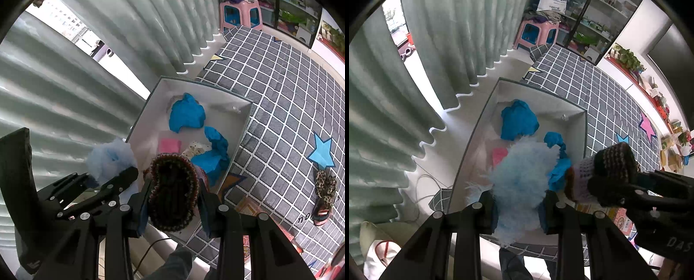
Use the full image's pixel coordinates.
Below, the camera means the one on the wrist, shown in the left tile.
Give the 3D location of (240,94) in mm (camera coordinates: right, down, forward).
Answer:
(173, -119, 302)

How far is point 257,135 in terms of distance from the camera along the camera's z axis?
26.8 cm

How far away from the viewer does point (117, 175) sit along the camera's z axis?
0.14 m

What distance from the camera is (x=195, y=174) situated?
9.0 cm

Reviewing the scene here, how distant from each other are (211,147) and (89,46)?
252.2 cm

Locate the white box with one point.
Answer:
(244, 131)

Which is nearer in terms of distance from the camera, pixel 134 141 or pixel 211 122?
pixel 134 141

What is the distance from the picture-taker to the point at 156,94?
28.6 cm

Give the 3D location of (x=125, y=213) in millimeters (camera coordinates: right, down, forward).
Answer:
(-28, 44, 68)

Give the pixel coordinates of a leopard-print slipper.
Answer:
(325, 190)

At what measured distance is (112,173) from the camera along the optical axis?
13.8 centimetres

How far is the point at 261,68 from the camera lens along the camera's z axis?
291 millimetres

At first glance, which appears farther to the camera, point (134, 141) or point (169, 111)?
point (169, 111)

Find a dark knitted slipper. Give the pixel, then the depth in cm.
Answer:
[173, 192], 8.4 cm

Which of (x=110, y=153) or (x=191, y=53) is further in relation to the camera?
(x=191, y=53)

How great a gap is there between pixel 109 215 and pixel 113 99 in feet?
2.54

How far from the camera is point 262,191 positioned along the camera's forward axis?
0.777 ft

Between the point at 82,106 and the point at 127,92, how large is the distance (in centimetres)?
27.8

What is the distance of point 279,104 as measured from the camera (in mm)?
259

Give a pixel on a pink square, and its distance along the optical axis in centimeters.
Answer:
(170,145), 31.7 centimeters

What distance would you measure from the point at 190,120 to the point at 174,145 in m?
0.07
